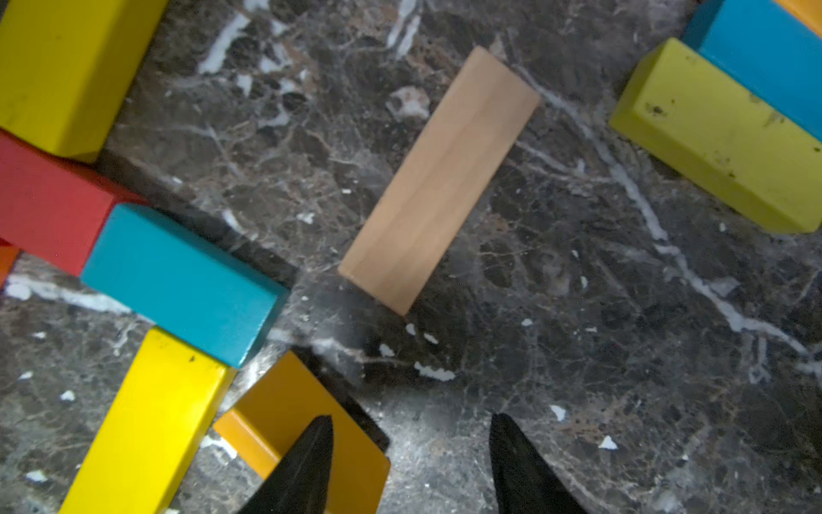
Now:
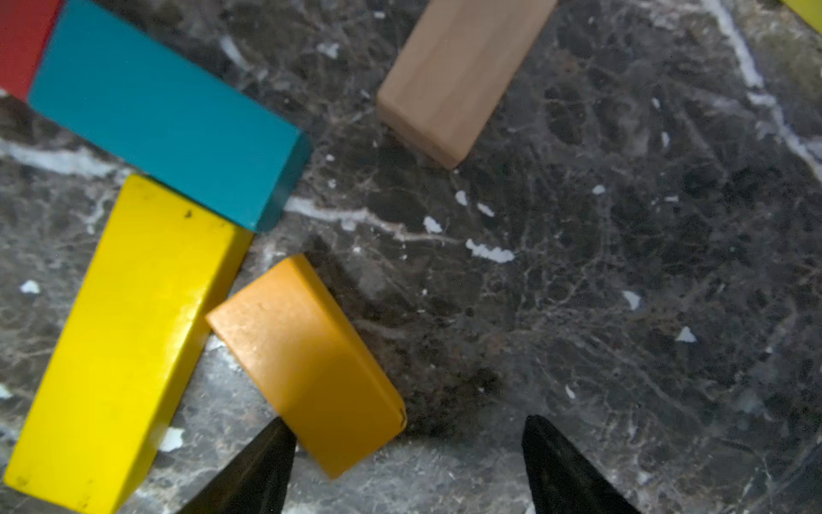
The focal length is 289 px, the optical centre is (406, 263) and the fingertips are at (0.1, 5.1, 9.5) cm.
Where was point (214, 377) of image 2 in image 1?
[205, 469]
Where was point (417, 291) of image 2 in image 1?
[373, 403]
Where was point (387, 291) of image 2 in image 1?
[348, 402]
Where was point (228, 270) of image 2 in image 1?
[218, 398]
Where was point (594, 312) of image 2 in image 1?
[524, 423]
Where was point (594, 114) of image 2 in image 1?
[521, 263]
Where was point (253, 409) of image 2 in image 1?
[235, 496]
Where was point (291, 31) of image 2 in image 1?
[277, 204]
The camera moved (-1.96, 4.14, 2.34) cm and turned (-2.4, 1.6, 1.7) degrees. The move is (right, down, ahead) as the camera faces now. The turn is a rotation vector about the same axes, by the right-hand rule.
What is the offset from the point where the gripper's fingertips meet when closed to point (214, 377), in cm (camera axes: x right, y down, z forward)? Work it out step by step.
In image 1: (205, 469)
Lens distortion: small, but non-square pixels can throw off triangulation
Depth by eye: about 9.7 cm
Right of the camera: about -6.5 cm
Down from the camera: about 3.6 cm
Offset = (right, down, depth) - fingertips = (-6.5, 3.6, 9.7) - (0.1, 5.1, 9.5) = (-6.6, -1.5, 0.2) cm
Would the fingertips close on that exact spot? no
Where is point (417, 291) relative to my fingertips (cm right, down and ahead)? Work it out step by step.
In image 1: (373, 403)
Lens distortion: small, but non-square pixels can throw off triangulation
Depth by eye: about 10.0 cm
Right of the camera = (x - centre x) * depth / focal length = (417 - 406) * 10.0 / 289 = 0.4 cm
Down from the camera = (y - centre y) * depth / focal length = (291 - 263) * 10.0 / 289 = 1.0 cm
Offset = (right, down, depth) - fingertips = (0.4, 1.0, 10.0) - (0.1, 5.1, 9.5) = (0.3, -4.1, 0.5) cm
Would the fingertips close on that exact spot? no
